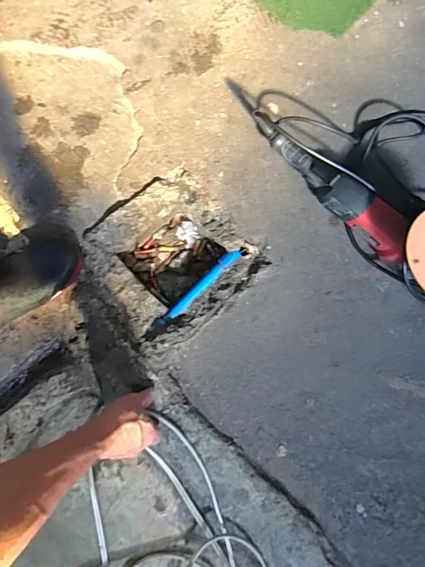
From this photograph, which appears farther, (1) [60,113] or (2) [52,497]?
(1) [60,113]

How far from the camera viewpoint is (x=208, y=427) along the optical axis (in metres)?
0.658

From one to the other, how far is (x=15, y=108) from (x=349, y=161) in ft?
2.092

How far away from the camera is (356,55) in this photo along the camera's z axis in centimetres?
73.6

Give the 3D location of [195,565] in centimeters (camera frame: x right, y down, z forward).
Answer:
(-2.0, 40.9, 64.3)

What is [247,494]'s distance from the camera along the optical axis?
2.079ft

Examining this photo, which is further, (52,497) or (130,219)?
(130,219)

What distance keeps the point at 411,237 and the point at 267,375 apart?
0.317m

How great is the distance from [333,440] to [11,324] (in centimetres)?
56.1

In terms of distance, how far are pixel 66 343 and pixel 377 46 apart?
0.811m

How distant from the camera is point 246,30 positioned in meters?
0.757

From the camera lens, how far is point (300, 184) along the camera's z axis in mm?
708

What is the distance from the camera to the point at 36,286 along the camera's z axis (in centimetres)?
67.2

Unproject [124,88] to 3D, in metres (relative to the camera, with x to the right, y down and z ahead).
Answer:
(-0.168, -0.381, 0.758)

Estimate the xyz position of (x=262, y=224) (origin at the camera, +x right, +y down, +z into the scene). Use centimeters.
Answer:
(9.2, -10.9, 70.9)

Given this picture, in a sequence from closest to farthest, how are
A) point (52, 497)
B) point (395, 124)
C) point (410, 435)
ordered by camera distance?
point (52, 497), point (410, 435), point (395, 124)

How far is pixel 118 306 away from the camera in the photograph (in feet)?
2.275

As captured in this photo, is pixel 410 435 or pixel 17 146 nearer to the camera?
pixel 410 435

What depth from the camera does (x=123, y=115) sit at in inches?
29.67

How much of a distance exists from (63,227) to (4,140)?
20.2 centimetres

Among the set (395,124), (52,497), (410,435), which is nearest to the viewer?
(52,497)

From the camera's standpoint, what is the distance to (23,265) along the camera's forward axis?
26.71 inches

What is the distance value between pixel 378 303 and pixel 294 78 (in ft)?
1.525
